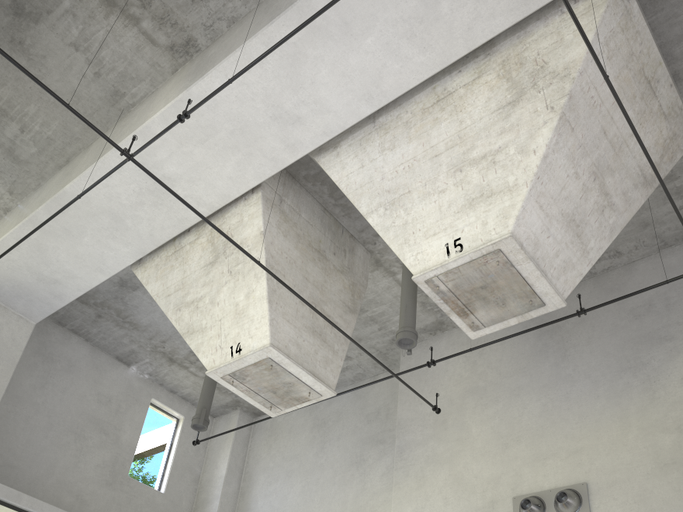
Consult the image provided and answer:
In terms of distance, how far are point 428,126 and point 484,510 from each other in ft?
17.0

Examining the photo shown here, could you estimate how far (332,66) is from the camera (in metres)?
7.45

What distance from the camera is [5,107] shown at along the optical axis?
920 centimetres

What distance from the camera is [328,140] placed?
8.12 metres

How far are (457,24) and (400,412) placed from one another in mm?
6377

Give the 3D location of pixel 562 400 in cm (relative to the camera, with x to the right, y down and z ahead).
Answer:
(308, 201, 932)

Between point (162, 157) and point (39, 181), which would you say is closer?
point (162, 157)

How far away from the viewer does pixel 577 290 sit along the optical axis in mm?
10372

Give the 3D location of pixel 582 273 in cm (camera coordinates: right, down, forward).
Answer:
(248, 18, 705)

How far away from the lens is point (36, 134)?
9.46 meters

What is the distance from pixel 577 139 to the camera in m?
6.66

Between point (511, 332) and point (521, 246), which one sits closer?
point (521, 246)

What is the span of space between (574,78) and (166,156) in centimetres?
472

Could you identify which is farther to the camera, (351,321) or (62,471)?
(62,471)

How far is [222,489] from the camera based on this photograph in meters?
13.0

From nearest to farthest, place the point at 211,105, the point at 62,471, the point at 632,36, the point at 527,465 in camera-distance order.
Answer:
the point at 632,36 → the point at 211,105 → the point at 527,465 → the point at 62,471

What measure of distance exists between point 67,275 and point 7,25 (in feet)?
11.6

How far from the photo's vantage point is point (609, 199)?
7.08m

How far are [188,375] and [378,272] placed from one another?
5.02m

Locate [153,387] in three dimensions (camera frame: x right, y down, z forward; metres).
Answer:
(-3.85, 2.68, 13.71)

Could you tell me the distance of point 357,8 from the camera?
6987 mm

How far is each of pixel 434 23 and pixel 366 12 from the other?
2.18 ft

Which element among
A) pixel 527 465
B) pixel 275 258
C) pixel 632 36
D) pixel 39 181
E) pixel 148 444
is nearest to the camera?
pixel 632 36
